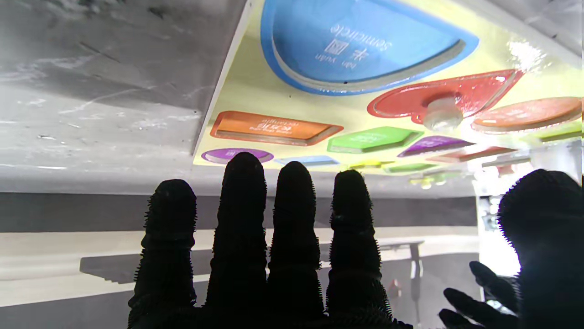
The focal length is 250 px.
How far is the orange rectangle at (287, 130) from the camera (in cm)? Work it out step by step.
True size ≈ 6.5 cm
Edges: (214, 123), (332, 135)
Size in pixels = √((332 - 214)² + (135 - 123)²) = 119 px
Depth = focal length · true size / size in pixels = 250 · 6.5 / 119 = 13.7 cm
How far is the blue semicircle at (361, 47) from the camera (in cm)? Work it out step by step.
True size ≈ 5.9 cm
Edges: (262, 47), (477, 47)
Size in pixels = 477 - 262 = 215 px
Depth = focal length · true size / size in pixels = 250 · 5.9 / 215 = 6.9 cm
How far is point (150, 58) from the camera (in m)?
0.074
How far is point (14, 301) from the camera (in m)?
0.334
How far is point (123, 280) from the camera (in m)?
0.405
